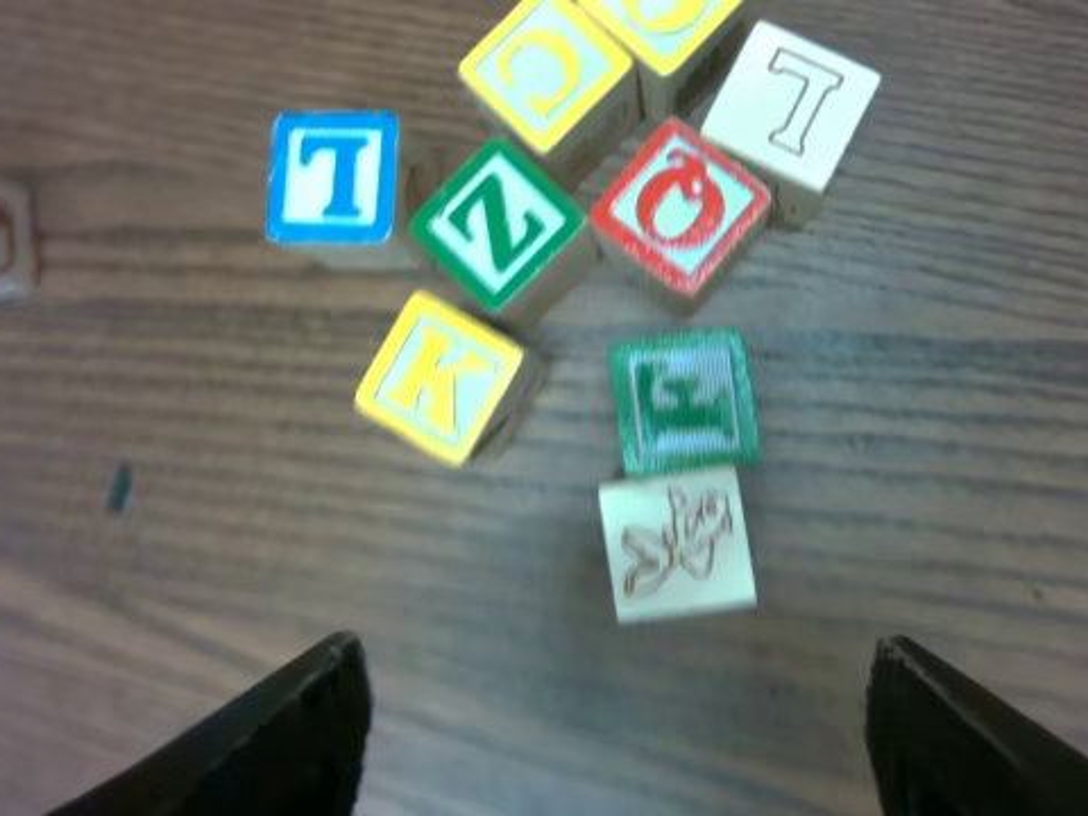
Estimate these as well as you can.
- Suppose a robot labels objects in order along a horizontal pass, and the yellow block at (447,361) gets a later label than the pale block at (674,524). Did it start at the right or left?
Options: left | right
- right
- Which direction, right or left from the camera's perspective, does the pale block at (674,524) travel if someone pushes it directly toward the yellow block at (447,361)?
Options: right | left
- left
- If this image loads line by line from the top down, which of the yellow block at (447,361) or the pale block at (674,524) appears on screen first?
Options: the pale block | the yellow block
- the yellow block
- If you swept your eyes down from the top edge of the picture, which of the pale block at (674,524) or the green-faced block at (678,372) would you come to first?
Options: the green-faced block | the pale block
- the green-faced block
